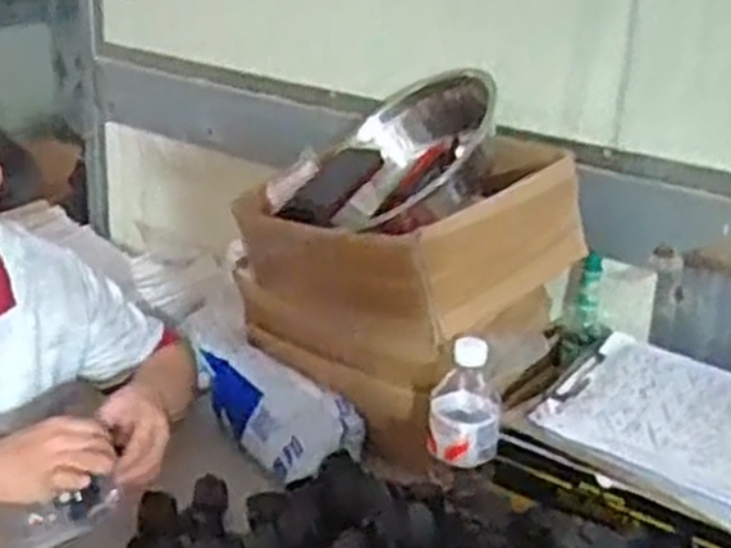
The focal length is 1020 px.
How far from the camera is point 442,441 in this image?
3.354 ft

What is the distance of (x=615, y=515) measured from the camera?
1.016 m

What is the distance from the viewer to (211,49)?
1.612 metres

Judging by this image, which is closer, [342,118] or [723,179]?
[723,179]

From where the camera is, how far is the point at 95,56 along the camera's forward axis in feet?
5.696

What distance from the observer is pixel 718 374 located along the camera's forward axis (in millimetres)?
1136

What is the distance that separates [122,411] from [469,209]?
16.92 inches

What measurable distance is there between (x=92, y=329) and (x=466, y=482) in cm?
48.6

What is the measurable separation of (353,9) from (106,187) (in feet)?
2.091

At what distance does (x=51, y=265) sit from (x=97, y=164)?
680 millimetres

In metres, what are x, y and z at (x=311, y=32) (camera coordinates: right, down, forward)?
(-0.079, -0.355, 1.490)

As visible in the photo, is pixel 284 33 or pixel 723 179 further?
pixel 284 33

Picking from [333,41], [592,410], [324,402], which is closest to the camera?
[592,410]

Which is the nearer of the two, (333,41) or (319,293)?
(319,293)

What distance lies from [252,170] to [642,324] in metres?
0.674

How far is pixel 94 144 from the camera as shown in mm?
1832

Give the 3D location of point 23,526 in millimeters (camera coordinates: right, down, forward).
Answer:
(-336, 249, 987)

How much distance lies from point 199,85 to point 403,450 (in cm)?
76.9

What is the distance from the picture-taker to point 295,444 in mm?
1145

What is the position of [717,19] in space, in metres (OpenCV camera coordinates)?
(0.402, -0.290, 1.175)

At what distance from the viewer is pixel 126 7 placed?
5.521 ft

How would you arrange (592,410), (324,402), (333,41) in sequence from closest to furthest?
(592,410), (324,402), (333,41)

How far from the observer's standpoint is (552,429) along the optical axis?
3.459 ft
